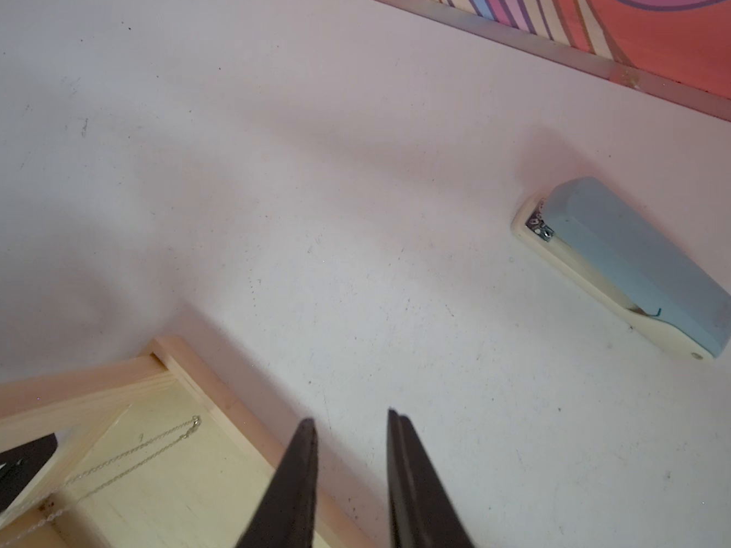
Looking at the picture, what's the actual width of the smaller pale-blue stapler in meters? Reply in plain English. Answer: The smaller pale-blue stapler has a width of 0.064 meters.
